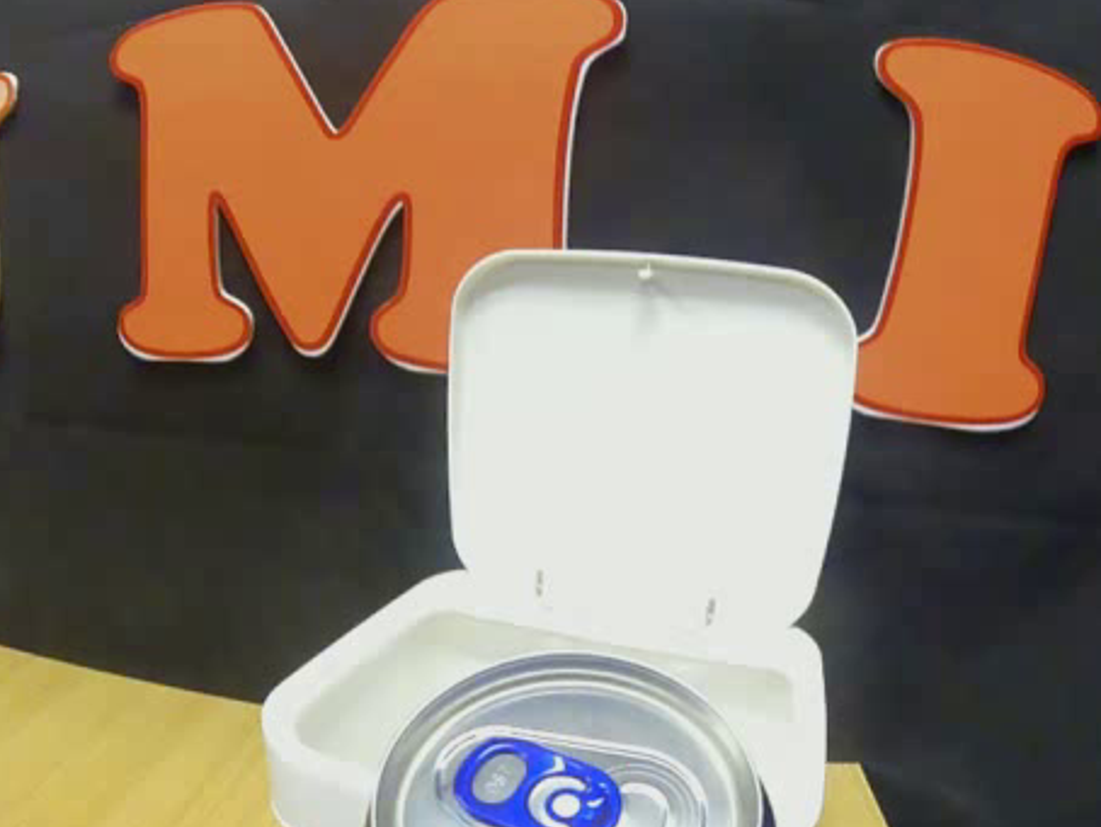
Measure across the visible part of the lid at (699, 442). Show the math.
True size ≈ 19.1 cm
Edges: (450, 426), (842, 452)
Size in the image = √((842 − 450)² + (452 − 426)²) = 393 px
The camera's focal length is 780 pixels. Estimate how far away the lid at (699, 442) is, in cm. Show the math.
Distance = focal length × true size ÷ size in the image = 780 × 19.1 ÷ 393 = 37.9 cm
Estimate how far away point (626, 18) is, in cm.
38.0
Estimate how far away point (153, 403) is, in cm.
53.7
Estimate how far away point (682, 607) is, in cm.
38.8
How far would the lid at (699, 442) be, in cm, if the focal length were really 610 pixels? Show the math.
Distance = focal length × true size ÷ size in the image = 610 × 19.1 ÷ 393 = 29.6 cm
